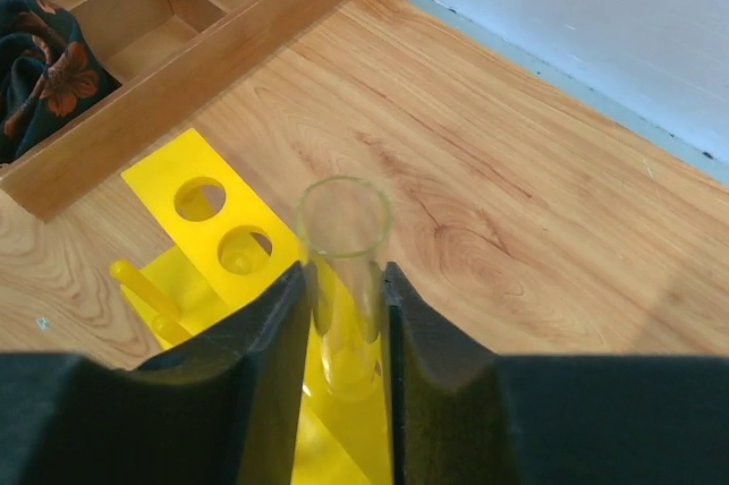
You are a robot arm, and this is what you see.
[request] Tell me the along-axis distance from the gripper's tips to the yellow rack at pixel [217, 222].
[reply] 4.4 cm.
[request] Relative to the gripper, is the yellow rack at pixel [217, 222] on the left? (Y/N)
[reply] Y.
